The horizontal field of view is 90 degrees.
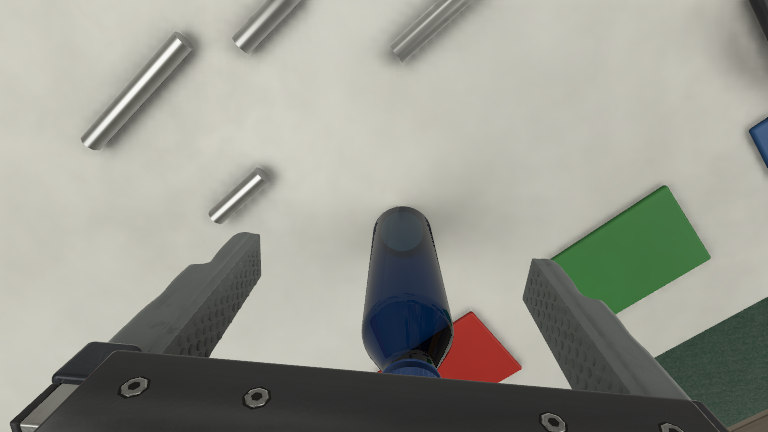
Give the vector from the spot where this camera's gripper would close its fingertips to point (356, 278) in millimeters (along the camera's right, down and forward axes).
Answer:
(-30, 38, 208)

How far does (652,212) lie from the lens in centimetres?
33.5

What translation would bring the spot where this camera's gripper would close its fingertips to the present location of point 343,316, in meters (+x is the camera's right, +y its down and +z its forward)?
(-0.044, 0.079, 0.224)

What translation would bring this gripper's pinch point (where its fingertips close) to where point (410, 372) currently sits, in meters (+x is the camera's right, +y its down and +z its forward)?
(0.007, 0.048, 0.008)

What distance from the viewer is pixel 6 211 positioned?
35.4cm

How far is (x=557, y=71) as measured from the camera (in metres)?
0.301

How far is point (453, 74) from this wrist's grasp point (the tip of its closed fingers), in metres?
0.199

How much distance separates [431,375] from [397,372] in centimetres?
1.5

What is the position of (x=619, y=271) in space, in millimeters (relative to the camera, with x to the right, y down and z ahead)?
(216, 51, 356)

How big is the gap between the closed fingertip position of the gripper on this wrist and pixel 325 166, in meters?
0.189

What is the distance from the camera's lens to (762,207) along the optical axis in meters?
0.337

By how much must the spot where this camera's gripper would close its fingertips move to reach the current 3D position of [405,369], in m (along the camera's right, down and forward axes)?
(0.005, 0.047, 0.010)

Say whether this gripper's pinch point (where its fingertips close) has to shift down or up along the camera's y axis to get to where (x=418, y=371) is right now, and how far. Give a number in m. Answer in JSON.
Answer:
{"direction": "down", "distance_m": 0.047}

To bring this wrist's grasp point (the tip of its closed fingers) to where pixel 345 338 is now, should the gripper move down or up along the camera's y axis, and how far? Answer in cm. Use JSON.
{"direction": "down", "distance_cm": 10.4}

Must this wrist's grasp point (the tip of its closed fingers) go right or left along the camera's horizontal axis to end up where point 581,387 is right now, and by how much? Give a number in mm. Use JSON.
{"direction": "right", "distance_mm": 54}

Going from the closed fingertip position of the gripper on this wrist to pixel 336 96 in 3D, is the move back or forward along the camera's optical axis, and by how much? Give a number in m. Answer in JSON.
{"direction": "forward", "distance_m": 0.149}

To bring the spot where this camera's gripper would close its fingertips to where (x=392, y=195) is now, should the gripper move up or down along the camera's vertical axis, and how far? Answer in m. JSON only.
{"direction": "up", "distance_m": 0.039}

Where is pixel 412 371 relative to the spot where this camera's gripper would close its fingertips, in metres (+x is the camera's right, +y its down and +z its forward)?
(0.008, 0.047, 0.008)
